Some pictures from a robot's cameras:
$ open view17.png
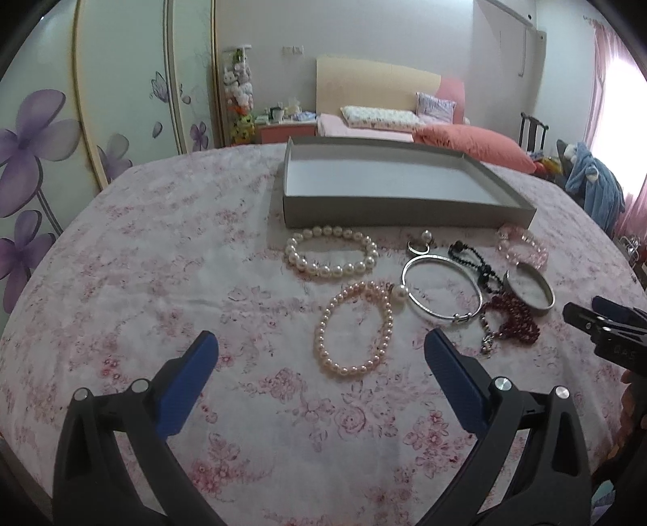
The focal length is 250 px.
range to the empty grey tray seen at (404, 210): 0.225 metres.
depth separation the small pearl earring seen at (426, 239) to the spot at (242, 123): 1.540 metres.
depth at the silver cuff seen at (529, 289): 0.181 metres.
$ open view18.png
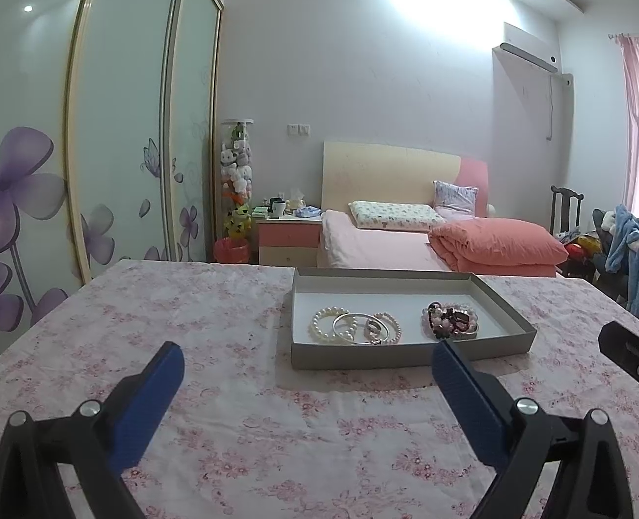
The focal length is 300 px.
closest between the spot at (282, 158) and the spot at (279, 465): The spot at (279, 465).
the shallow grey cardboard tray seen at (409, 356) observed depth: 0.309 metres.
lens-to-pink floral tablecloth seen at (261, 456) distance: 0.201 metres.
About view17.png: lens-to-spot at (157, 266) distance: 0.190 metres.
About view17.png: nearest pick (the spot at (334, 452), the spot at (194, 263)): The spot at (334, 452).
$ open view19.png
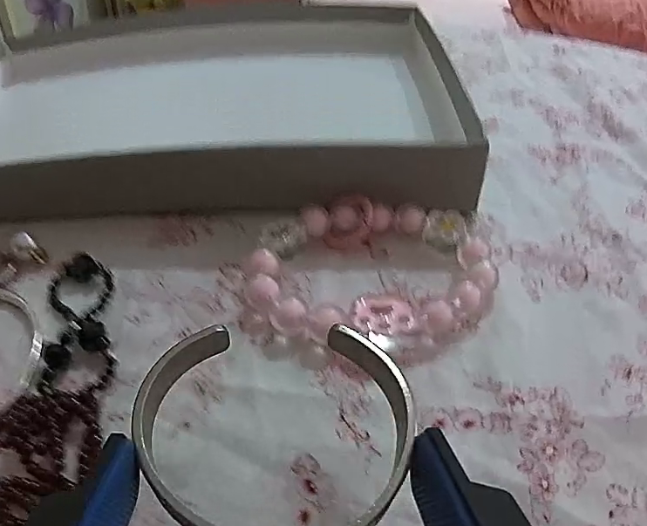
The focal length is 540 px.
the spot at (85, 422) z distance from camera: 0.147 metres.
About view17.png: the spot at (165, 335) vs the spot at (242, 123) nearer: The spot at (165, 335).
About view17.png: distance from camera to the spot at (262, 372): 0.133 metres.
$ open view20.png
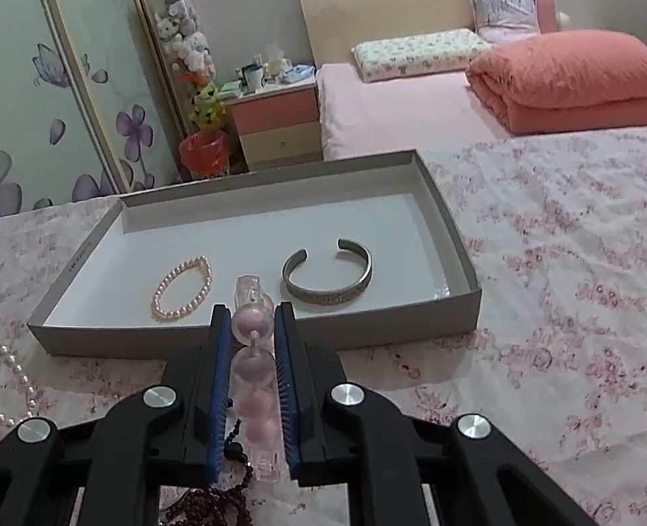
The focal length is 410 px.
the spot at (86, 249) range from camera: 0.351 metres.
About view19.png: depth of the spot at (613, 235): 0.217 metres.
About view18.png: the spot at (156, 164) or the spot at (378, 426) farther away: The spot at (156, 164).
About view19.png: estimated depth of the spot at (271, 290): 0.189 metres.
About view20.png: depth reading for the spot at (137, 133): 1.781 metres.
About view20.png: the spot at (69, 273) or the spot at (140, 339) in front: The spot at (140, 339).
